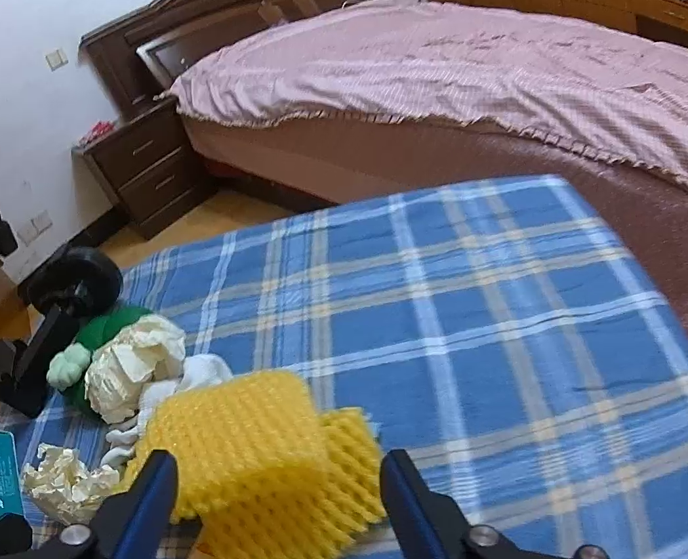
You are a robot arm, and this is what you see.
Prompt: The bigger paper ball at x=133, y=367 or the point at x=170, y=317, which one's closer?
Response: the bigger paper ball at x=133, y=367

Prompt: The point at x=590, y=322 and the point at x=200, y=496: which is further from the camera?
Response: My answer is the point at x=590, y=322.

Prompt: Which sits further from the lens, the point at x=0, y=65 or the point at x=447, y=423?
Response: The point at x=0, y=65 is the farther one.

